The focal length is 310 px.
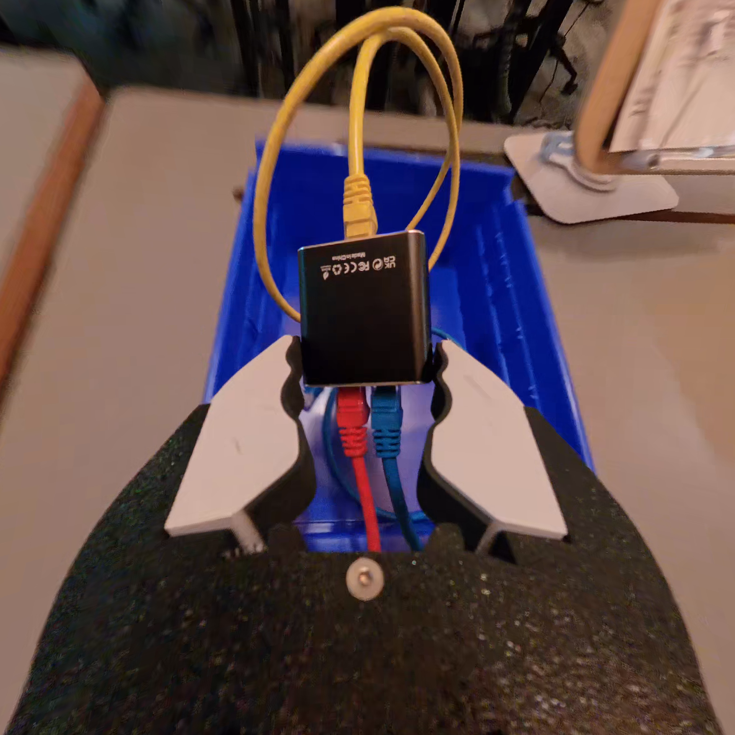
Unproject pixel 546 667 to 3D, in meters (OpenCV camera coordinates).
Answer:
(0.024, 0.039, 0.041)

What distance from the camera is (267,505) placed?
0.213ft

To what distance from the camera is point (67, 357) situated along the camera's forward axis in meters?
0.264

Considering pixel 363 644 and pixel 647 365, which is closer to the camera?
pixel 363 644

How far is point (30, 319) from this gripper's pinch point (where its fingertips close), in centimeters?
33.1

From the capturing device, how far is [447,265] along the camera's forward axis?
349mm

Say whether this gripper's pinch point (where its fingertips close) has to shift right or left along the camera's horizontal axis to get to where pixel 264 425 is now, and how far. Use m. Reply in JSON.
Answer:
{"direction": "left", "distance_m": 0.027}

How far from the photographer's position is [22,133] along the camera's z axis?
0.311 metres

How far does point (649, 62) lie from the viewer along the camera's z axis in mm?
245

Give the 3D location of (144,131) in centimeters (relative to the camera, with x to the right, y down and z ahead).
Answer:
(-26.6, -28.2, 36.9)

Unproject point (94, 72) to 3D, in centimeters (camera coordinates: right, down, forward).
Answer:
(-128.1, -138.6, 144.7)

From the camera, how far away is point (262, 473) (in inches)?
2.75

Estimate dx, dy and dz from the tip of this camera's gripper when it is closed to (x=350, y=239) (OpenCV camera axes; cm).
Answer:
(-0.7, -4.2, -1.7)

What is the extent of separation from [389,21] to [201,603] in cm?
16.1

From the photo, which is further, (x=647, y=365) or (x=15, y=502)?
(x=647, y=365)

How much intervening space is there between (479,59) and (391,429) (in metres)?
2.288

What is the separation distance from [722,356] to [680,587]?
0.256 m

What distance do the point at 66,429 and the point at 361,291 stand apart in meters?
0.277

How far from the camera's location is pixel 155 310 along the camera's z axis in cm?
28.9

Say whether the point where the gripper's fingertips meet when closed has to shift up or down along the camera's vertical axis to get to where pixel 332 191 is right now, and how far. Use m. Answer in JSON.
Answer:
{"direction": "up", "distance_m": 0.145}

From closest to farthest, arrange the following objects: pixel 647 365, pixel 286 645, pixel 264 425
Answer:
pixel 286 645, pixel 264 425, pixel 647 365

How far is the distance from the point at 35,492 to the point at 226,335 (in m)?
0.200

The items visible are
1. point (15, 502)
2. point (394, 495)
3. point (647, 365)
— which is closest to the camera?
point (394, 495)

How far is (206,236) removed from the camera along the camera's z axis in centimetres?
32.5

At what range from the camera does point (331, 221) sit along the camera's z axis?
0.299 metres

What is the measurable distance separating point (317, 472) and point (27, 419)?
0.231 metres

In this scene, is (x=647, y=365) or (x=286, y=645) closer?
(x=286, y=645)
